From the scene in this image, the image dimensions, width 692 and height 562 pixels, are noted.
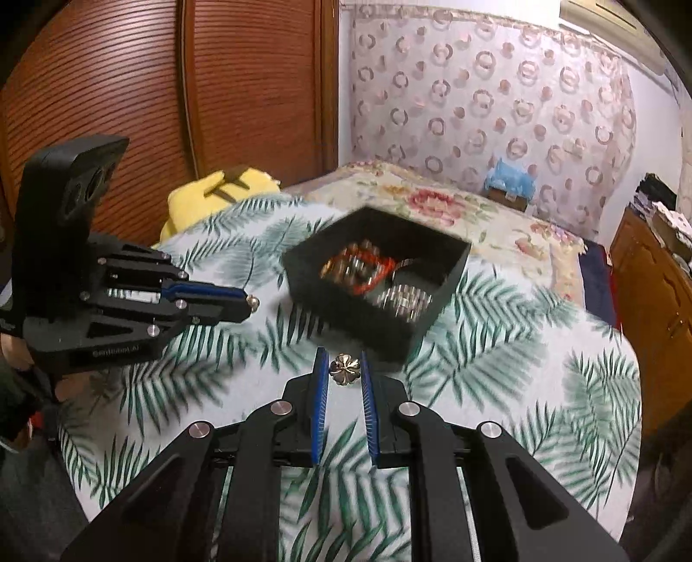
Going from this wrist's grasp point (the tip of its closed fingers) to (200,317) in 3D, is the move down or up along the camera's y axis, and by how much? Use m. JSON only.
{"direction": "up", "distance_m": 0.022}

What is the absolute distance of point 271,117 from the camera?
93.8 cm

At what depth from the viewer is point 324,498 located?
0.427ft

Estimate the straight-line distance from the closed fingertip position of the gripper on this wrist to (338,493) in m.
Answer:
0.090

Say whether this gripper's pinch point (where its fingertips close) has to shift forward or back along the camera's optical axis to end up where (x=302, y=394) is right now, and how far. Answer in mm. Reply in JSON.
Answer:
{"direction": "back", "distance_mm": 38}

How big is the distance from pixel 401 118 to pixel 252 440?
2248 mm

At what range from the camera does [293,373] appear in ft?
0.657

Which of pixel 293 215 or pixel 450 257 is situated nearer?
pixel 450 257

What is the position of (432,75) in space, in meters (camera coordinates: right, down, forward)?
(0.649, -1.586, 1.396)

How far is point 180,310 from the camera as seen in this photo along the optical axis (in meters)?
0.128

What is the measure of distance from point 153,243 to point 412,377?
96.8cm

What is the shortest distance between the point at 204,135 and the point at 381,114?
1605 mm

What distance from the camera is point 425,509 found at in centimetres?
4.2

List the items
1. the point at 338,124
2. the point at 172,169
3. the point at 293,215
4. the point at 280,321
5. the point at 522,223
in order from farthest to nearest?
1. the point at 338,124
2. the point at 522,223
3. the point at 172,169
4. the point at 293,215
5. the point at 280,321

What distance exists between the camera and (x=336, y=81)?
1.670 m

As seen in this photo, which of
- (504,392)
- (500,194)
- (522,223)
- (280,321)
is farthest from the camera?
(500,194)

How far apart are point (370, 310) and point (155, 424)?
0.199 metres

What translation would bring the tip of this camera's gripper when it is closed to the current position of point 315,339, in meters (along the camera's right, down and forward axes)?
(-0.025, 0.004, 0.096)

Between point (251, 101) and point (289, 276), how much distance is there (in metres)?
0.998

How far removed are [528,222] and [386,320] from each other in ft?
4.068

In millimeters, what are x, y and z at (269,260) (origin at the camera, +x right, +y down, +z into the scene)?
(-90, -37, 311)

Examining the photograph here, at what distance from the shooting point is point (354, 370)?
0.413 ft

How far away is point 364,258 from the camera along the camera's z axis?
0.255 meters

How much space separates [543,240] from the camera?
91.6cm

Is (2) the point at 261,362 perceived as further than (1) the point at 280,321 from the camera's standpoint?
No

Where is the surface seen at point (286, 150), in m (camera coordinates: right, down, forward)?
(-0.270, -0.661, 1.103)

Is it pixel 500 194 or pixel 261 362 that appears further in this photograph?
pixel 500 194
